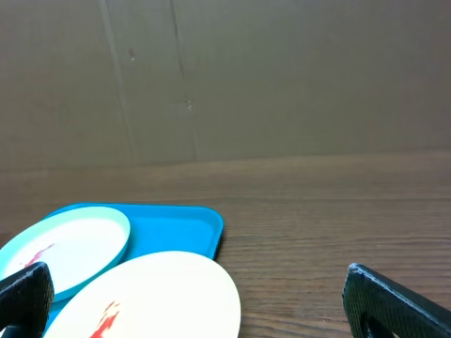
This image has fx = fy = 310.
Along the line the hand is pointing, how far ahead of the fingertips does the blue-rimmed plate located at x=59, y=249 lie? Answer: 272 millimeters
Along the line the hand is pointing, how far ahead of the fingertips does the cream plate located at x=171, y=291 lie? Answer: 163 millimeters
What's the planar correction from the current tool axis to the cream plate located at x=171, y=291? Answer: 27 millimeters left / 178 millimeters down
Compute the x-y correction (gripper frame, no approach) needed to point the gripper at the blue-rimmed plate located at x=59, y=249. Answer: 197 millimeters left / 214 millimeters down
